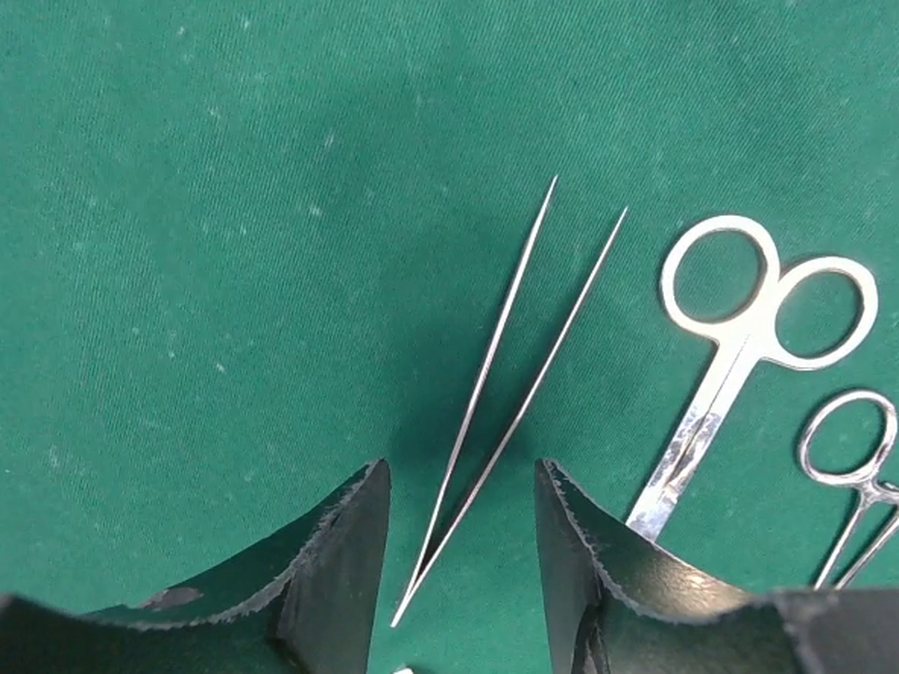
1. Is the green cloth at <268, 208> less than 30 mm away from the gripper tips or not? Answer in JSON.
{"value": false}
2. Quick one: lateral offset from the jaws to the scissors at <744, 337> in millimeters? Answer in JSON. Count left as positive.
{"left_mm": -69}
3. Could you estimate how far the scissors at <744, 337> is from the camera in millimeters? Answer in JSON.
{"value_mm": 143}
